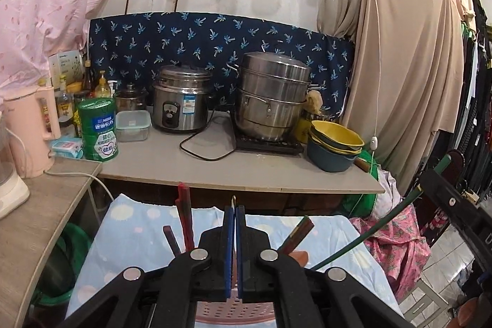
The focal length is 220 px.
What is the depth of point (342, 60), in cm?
99.5
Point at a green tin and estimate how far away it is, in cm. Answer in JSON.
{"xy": [98, 129], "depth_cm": 55.7}
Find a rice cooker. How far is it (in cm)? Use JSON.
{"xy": [181, 102], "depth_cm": 80.0}
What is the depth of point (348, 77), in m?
1.013
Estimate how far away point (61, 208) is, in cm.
38.0
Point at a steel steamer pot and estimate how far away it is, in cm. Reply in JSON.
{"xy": [273, 95], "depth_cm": 74.3}
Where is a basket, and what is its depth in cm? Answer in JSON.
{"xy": [234, 312], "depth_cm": 27.5}
